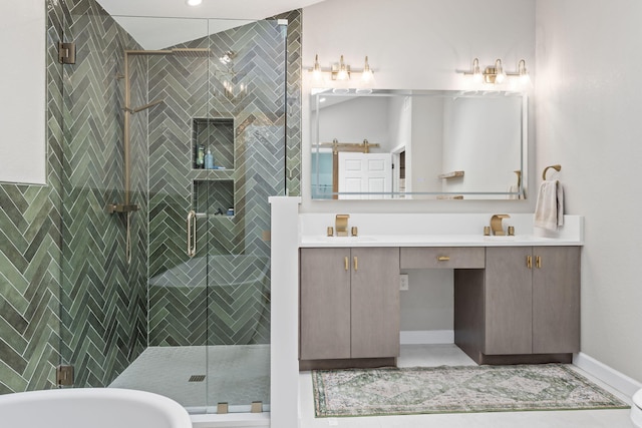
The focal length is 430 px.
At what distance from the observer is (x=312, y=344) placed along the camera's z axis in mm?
2768

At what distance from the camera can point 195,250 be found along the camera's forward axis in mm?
2066

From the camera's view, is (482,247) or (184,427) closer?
(184,427)

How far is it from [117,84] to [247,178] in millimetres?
796

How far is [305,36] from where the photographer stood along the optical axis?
3.25 metres

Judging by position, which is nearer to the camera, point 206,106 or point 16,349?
point 16,349

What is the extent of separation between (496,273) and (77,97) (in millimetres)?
2636

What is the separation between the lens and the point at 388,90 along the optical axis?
3312 millimetres

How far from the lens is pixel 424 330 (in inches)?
134

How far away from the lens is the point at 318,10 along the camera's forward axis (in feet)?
10.6

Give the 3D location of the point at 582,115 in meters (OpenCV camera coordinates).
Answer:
(1.74, -0.65, 2.85)

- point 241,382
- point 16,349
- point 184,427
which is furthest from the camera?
point 241,382

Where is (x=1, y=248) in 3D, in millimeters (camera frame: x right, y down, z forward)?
(-1185, 126, 1591)

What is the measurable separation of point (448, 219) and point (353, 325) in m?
1.18

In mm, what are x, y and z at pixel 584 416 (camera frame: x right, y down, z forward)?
(1354, 1042, 2207)

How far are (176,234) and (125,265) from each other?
0.34 metres

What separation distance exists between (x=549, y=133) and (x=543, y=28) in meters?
0.84

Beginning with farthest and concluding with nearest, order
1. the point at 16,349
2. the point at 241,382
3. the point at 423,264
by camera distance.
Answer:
the point at 423,264
the point at 241,382
the point at 16,349

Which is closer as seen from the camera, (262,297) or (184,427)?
(184,427)

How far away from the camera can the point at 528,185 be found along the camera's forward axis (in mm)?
3404

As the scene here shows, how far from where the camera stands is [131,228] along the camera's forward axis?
2.16 m

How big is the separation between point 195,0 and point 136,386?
2.28m

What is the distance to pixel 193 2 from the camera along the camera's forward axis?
2.75 m
